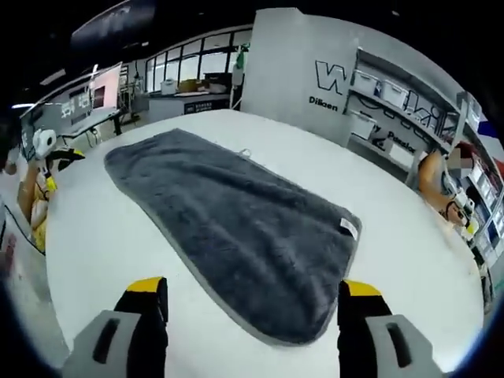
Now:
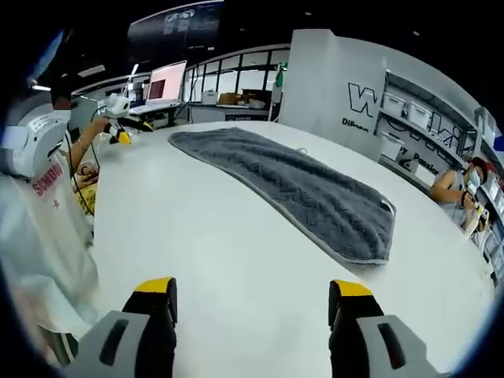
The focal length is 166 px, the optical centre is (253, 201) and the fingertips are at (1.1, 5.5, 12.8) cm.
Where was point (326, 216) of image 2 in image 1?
[247, 272]
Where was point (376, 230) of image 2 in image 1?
[319, 283]
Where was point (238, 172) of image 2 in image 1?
[153, 210]
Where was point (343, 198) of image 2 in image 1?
[284, 228]
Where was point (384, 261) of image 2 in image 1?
[322, 328]
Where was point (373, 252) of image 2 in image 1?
[309, 318]
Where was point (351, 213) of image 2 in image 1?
[286, 263]
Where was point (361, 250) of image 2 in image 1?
[290, 317]
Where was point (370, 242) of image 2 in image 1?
[306, 305]
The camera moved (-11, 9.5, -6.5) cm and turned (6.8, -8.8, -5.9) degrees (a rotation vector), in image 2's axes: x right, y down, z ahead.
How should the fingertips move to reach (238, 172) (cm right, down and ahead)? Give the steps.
In image 1: (153, 210)
Lens distortion: too large to triangulate
Estimated depth ≈ 35.1 cm
Right of the camera ≈ -3.3 cm
Down from the camera ≈ -6.3 cm
Offset = (right, down, depth) − fingertips = (-3.3, -6.3, 35.1) − (1.1, 5.5, 12.8) = (-4.4, -11.8, 22.3) cm
Between the fingers? no
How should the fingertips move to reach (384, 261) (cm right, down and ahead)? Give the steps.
In image 1: (322, 328)
Lens distortion: too large to triangulate
Estimated depth ≈ 18.1 cm
Right of the camera ≈ 19.9 cm
Down from the camera ≈ 9.1 cm
Offset = (right, down, depth) − fingertips = (19.9, 9.1, 18.1) − (1.1, 5.5, 12.8) = (18.8, 3.6, 5.3) cm
Between the fingers? no
